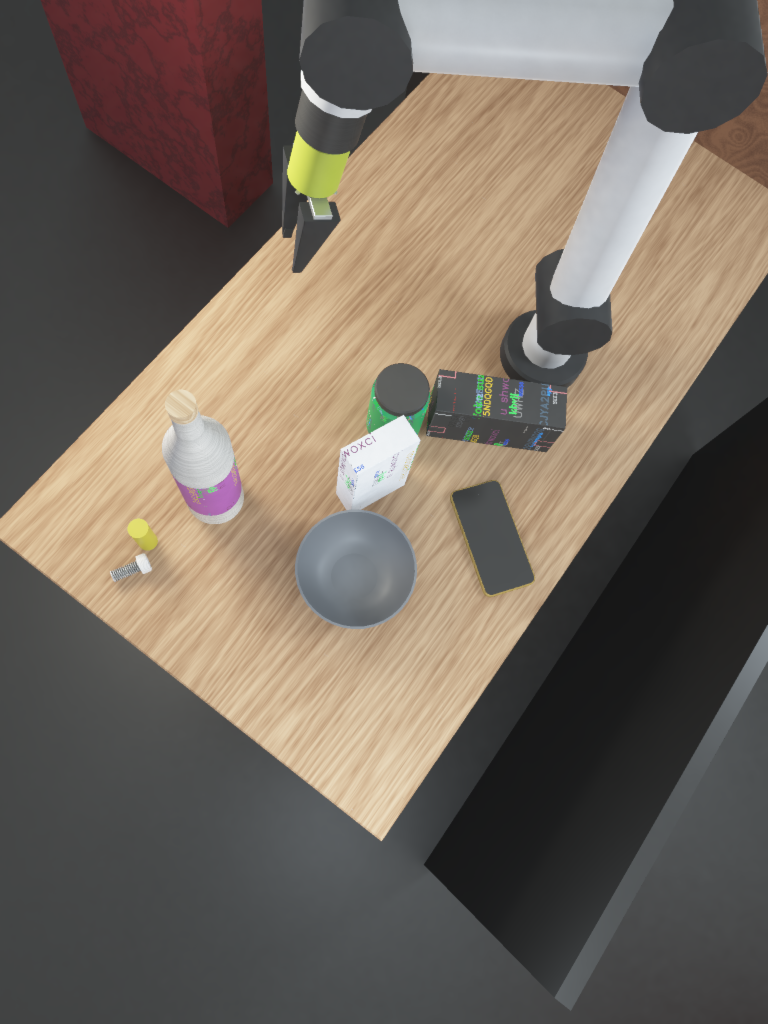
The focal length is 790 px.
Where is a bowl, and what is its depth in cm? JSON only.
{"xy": [356, 569], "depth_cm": 104.4}
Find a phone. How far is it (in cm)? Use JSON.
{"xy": [492, 538], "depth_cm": 106.9}
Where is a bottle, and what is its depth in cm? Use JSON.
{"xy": [201, 461], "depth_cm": 85.3}
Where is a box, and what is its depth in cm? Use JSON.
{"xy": [376, 464], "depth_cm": 91.6}
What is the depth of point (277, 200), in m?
2.141
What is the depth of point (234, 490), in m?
0.976
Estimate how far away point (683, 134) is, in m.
0.697
